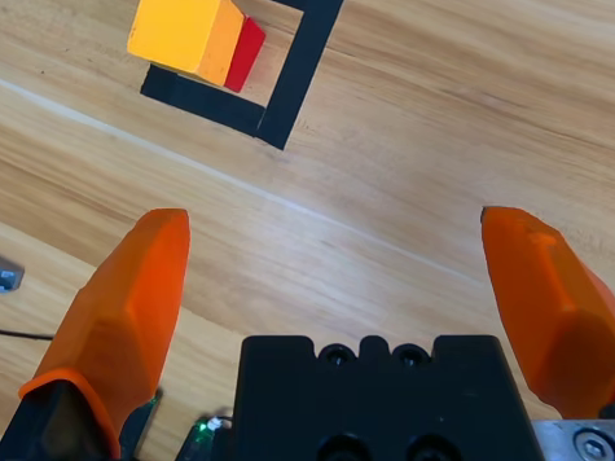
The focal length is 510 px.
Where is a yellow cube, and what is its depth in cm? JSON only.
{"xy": [176, 26], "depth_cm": 23.8}
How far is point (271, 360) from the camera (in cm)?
7.9
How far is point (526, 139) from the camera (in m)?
0.292
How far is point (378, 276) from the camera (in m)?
0.309
